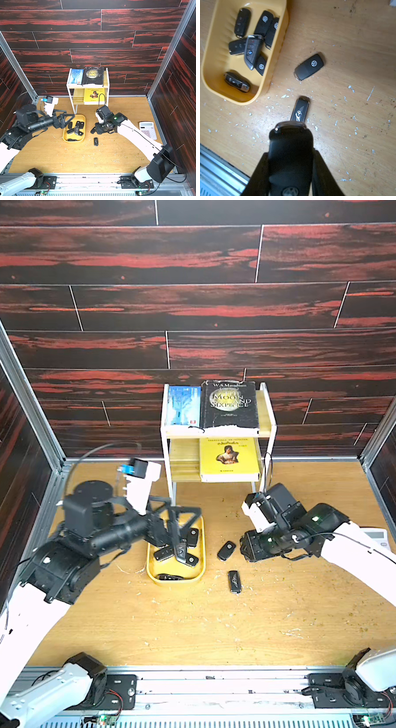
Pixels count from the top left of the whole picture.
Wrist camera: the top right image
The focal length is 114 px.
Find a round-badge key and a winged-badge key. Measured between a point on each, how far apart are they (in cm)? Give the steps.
Round-badge key: pixel (309, 67), depth ≈ 25.3 cm
Winged-badge key: pixel (300, 111), depth ≈ 25.9 cm
Difference in the image plane ≈ 9.4 cm
Depth difference = 25.9 - 25.3 = 0.6 cm
Distance = √(difference in the image plane² + depth difference²) = √(9.4² + 0.6²) = 9.4 cm
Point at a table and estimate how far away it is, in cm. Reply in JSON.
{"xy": [369, 115], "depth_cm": 24.0}
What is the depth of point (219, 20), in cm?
27.5
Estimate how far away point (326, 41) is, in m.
0.258
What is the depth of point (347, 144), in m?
0.252
